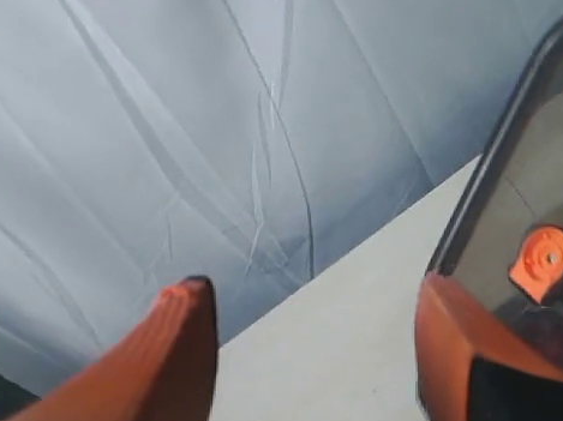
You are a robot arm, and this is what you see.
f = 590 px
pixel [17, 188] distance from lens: 700 mm
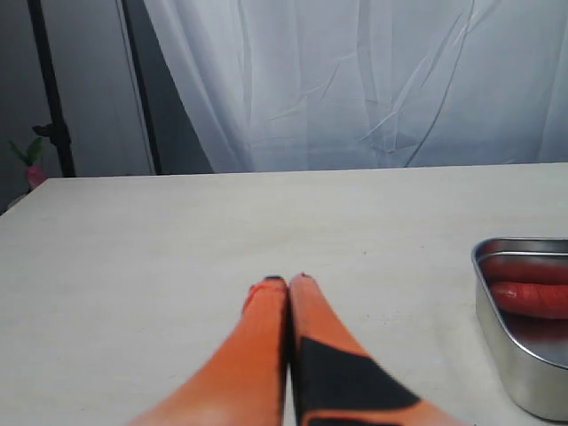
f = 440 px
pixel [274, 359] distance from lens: 77 mm
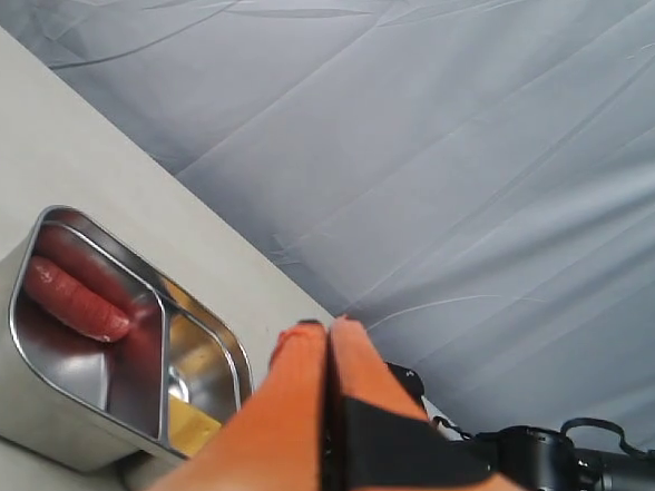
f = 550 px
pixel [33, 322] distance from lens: 380 mm
